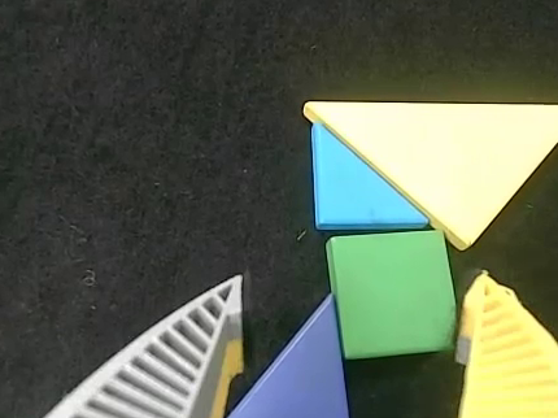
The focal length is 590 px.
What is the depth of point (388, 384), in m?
0.17
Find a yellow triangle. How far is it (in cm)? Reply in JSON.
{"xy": [450, 148], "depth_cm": 19.0}
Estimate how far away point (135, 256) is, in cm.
17.7
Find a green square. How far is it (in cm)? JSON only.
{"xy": [389, 291], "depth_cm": 17.2}
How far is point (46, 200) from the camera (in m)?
0.18
